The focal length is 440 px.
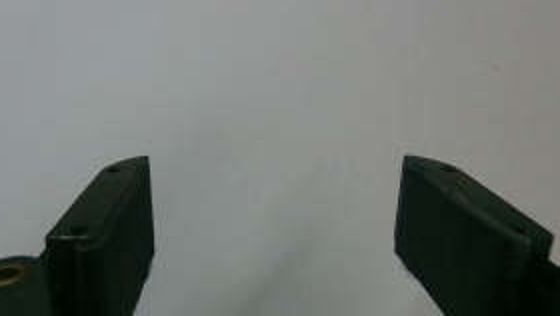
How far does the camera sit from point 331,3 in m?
0.257

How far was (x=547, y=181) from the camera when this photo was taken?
18.8cm

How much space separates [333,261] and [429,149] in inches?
2.73

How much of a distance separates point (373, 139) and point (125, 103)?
0.392ft

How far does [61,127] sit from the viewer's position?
0.651 ft

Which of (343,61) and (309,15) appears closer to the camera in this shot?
(343,61)

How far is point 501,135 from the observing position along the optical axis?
0.664 ft

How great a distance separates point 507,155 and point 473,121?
2.1 cm

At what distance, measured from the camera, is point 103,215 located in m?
0.072

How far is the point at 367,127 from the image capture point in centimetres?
20.3

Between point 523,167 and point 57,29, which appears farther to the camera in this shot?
point 57,29

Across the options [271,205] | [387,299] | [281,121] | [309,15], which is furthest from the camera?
[309,15]

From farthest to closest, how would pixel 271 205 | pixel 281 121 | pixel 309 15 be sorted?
pixel 309 15, pixel 281 121, pixel 271 205

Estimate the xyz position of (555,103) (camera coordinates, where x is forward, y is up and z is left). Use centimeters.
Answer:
(21.4, 2.6, -12.8)

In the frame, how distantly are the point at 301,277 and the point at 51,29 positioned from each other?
0.200m

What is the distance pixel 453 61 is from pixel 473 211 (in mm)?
169

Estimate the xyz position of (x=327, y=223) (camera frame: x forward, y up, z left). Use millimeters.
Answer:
(174, -26, -18)

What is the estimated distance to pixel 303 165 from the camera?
19.0 cm

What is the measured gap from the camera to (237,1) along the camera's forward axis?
25.7cm

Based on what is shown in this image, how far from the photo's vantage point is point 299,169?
18.8 centimetres

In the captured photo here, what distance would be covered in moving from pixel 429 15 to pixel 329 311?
0.178 m

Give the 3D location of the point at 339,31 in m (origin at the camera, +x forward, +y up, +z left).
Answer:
(0.242, 0.070, -0.032)
